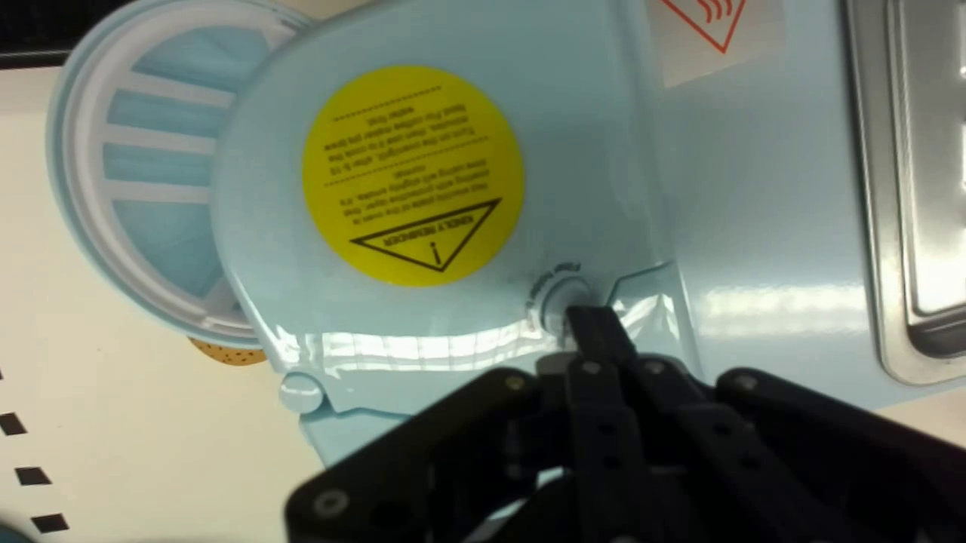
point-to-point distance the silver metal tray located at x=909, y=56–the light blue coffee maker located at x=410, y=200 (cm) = 14.9
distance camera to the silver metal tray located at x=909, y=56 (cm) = 15.8
